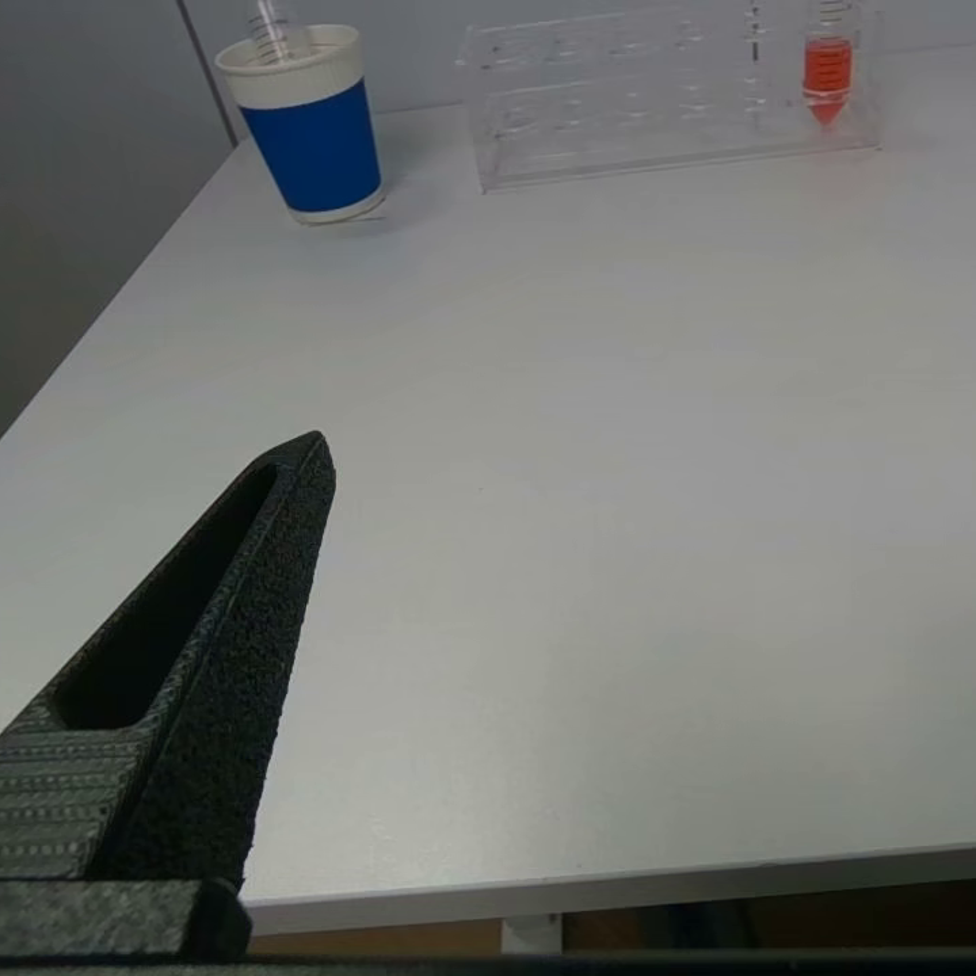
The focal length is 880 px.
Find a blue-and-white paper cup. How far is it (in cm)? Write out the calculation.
Pixel: (302, 96)
Opposite edges: (290, 59), (325, 221)
Size in pixels = sqrt((325 - 290)^2 + (221 - 59)^2) = 166 px
Physical size: about 8.9 cm
Depth = focal length * physical size / size in pixels = 880 * 8.9 / 166 = 47.2 cm
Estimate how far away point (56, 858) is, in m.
0.064
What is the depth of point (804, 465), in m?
0.313
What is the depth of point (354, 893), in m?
0.213
